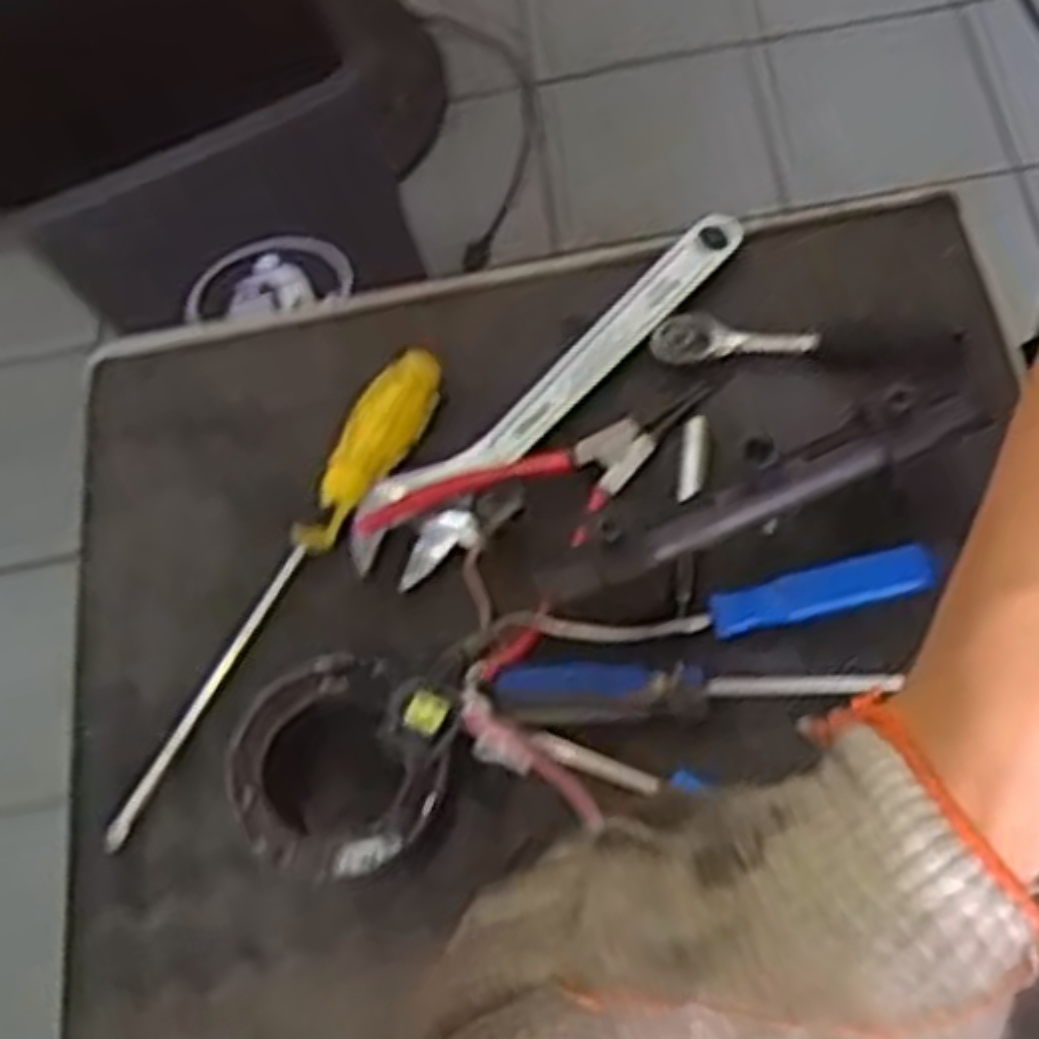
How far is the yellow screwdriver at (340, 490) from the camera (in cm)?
60.8
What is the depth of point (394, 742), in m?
0.535
